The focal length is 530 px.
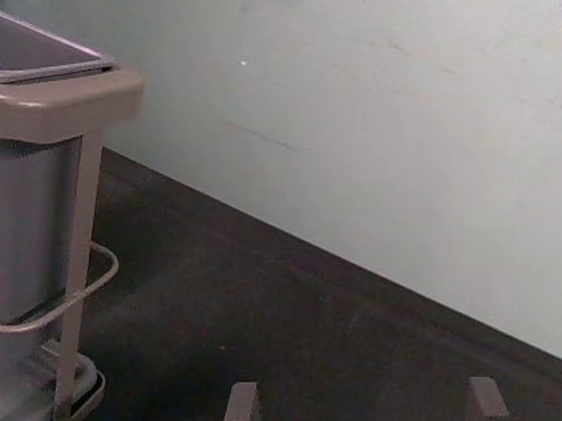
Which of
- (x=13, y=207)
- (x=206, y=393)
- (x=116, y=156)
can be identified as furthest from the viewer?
(x=116, y=156)

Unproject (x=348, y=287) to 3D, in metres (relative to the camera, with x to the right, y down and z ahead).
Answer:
(0.051, 0.058, 0.393)

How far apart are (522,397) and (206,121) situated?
0.575 metres

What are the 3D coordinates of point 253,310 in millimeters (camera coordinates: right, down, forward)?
(-17, 64, 343)

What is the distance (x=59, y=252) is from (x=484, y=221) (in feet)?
1.914

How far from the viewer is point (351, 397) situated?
297 mm

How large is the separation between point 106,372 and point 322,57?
0.508 metres

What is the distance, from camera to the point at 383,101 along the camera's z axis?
26.04 inches

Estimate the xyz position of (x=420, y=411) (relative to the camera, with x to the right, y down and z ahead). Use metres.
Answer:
(0.082, 0.118, 0.301)

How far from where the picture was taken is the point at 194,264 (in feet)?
1.210

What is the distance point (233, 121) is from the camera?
75.7 centimetres

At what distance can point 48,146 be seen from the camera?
16.7cm

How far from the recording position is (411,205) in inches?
27.39

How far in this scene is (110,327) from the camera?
0.300m

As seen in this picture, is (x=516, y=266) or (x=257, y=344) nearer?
(x=257, y=344)

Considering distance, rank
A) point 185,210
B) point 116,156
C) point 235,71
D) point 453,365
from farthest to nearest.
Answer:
point 235,71, point 116,156, point 185,210, point 453,365

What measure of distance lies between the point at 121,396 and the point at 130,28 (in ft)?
2.073

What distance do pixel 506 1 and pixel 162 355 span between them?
0.526 metres

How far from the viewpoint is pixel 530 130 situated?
0.604 m

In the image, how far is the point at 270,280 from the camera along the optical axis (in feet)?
1.233

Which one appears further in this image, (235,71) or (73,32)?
(73,32)

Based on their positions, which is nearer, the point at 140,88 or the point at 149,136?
the point at 140,88

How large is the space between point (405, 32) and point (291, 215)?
11.96 inches
